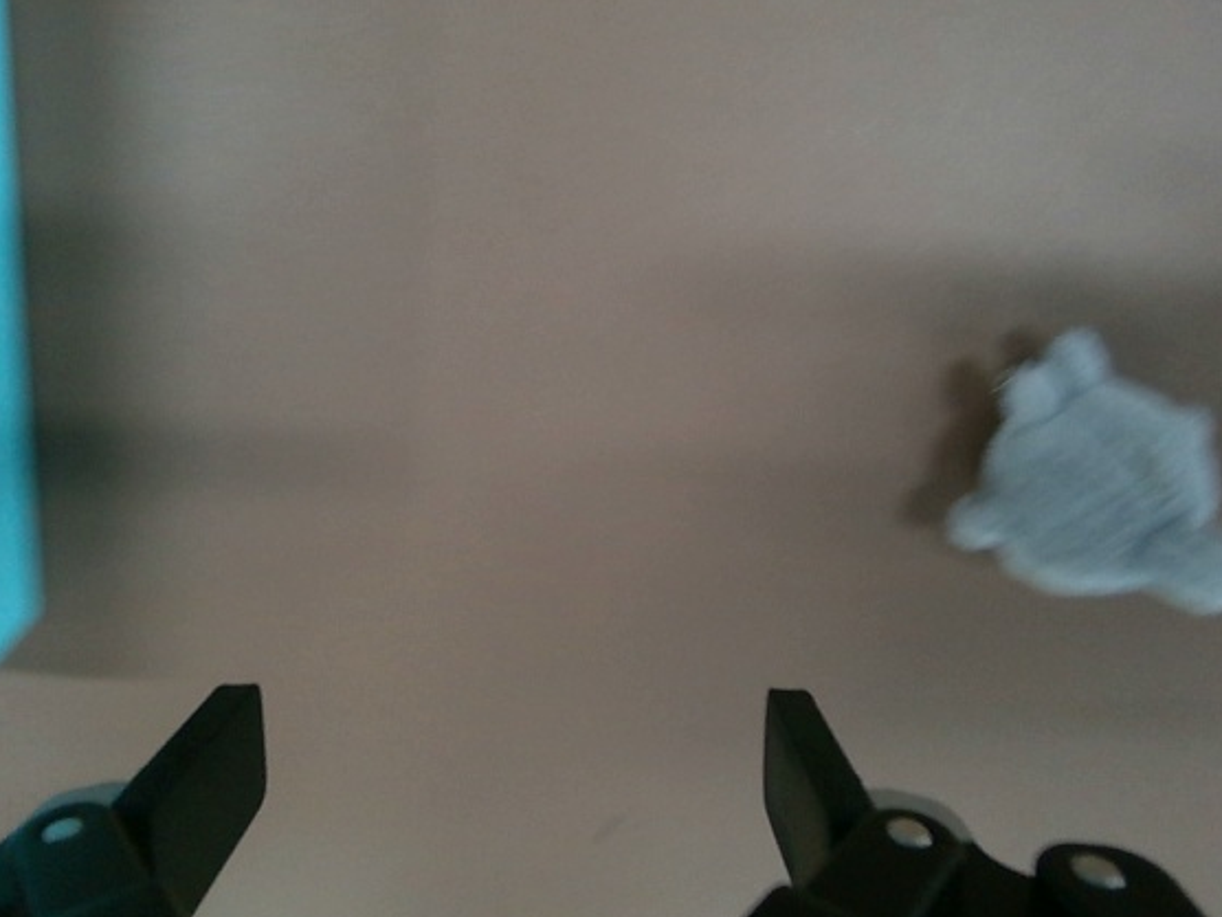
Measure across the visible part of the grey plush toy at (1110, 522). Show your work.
Real size ≈ 8.7 cm
Opposite edges: (1073, 594), (1173, 405)
Apparent size = √((1173 - 1073)² + (594 - 405)²) = 214 px
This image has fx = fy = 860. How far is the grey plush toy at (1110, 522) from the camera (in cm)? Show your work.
Distance from the camera = focal length · real size / apparent size = 860 · 8.7 / 214 = 35.0 cm
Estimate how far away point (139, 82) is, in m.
0.34
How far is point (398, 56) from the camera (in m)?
0.34
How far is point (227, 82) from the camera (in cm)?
34.4
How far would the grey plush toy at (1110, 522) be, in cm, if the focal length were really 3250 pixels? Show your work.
Distance from the camera = focal length · real size / apparent size = 3250 · 8.7 / 214 = 132.1 cm
